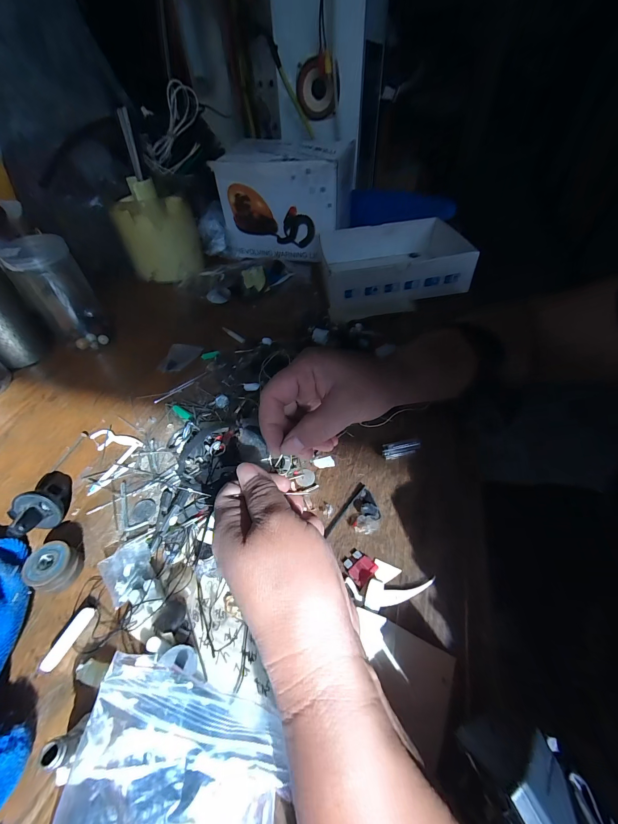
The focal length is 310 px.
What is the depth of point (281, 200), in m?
0.474
